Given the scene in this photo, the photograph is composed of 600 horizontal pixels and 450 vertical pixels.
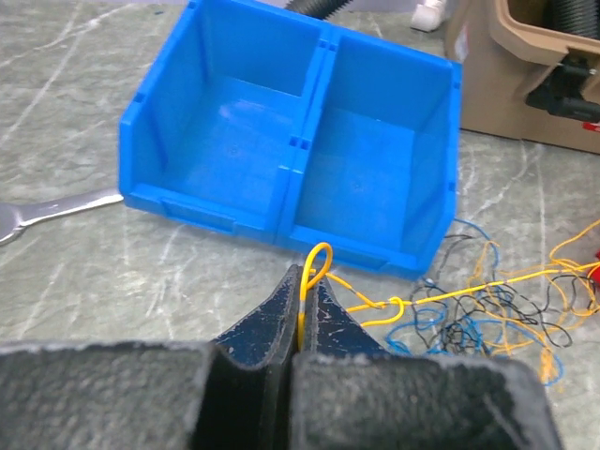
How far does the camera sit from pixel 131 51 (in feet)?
1.80

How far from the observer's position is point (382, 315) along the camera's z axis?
426 mm

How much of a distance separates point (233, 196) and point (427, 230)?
0.704 ft

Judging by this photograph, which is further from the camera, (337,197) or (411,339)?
(337,197)

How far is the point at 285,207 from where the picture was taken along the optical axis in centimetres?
37.2

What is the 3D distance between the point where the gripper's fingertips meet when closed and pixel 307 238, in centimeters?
24.1

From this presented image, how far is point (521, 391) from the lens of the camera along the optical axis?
0.101 ft

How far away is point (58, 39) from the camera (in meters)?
0.54

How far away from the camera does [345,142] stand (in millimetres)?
513

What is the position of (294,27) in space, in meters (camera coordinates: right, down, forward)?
(-0.005, -0.218, 0.447)

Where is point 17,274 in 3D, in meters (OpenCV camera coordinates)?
(-0.274, 0.048, 0.408)

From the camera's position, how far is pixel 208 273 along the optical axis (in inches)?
16.84

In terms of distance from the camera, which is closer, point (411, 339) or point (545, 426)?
point (545, 426)

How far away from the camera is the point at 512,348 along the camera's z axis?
0.42 metres

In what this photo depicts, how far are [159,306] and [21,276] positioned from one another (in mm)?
136

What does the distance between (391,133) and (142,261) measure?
33.9 centimetres

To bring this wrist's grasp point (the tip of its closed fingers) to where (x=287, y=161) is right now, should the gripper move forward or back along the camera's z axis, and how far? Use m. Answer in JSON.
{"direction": "forward", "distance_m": 0.208}

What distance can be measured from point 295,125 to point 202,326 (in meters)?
0.21

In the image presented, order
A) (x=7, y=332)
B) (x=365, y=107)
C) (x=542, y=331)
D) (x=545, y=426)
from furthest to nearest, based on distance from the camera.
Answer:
(x=365, y=107) > (x=542, y=331) > (x=7, y=332) > (x=545, y=426)

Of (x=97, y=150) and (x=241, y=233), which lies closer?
(x=241, y=233)

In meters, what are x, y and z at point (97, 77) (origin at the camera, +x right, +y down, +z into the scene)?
(-0.253, -0.186, 0.523)

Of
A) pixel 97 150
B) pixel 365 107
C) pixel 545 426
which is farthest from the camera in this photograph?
pixel 365 107

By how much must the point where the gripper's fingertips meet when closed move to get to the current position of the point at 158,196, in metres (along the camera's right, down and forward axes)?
(-0.135, -0.045, 0.238)

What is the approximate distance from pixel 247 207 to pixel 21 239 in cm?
22.7

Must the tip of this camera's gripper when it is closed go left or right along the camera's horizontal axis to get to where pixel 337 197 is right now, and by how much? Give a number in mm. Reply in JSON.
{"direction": "right", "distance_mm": 41}

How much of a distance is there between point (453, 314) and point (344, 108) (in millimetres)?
292

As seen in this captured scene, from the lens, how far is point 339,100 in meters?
0.52
